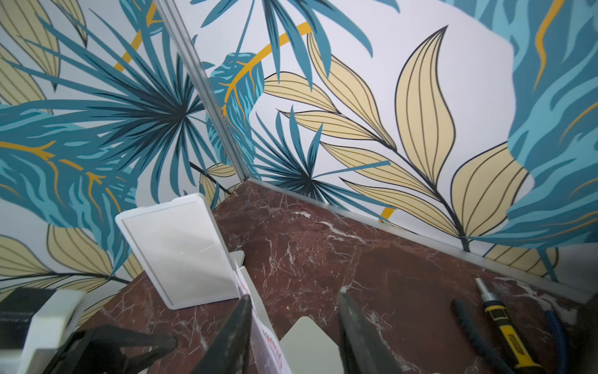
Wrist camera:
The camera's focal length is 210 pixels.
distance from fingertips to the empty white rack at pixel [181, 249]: 37.5 centimeters
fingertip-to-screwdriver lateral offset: right 27.8 centimeters
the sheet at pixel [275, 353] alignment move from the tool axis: left 1.5 centimeters, down 8.6 centimeters
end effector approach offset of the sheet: 2.4 centimeters
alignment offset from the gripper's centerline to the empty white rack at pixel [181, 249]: left 21.5 centimeters, down 19.2 centimeters
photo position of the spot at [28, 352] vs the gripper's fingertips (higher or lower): lower
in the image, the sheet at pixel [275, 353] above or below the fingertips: below
